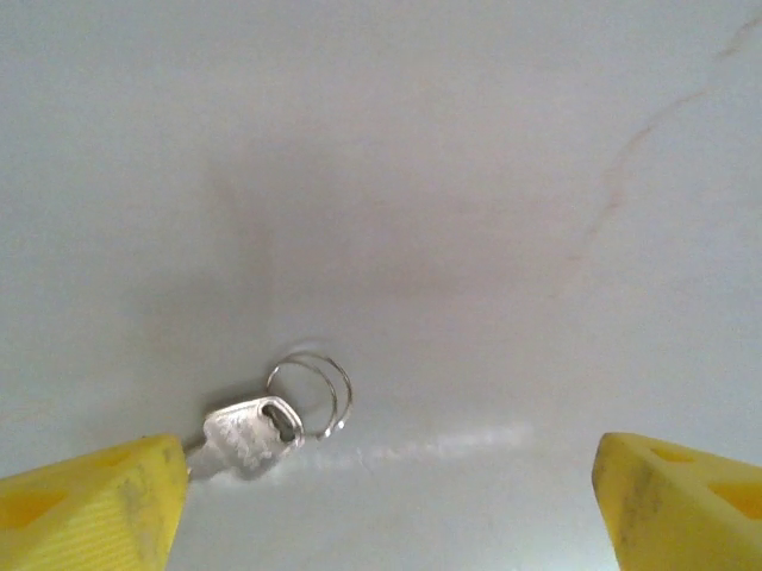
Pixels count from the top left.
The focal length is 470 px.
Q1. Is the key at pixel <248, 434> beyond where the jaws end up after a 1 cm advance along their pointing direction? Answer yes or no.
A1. Yes

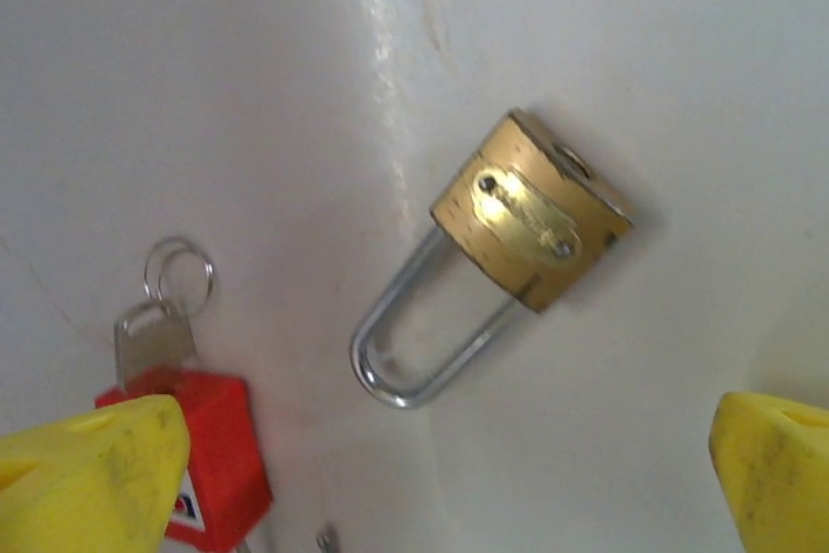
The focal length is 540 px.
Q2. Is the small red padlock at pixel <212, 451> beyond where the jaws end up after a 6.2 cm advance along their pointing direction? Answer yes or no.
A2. No

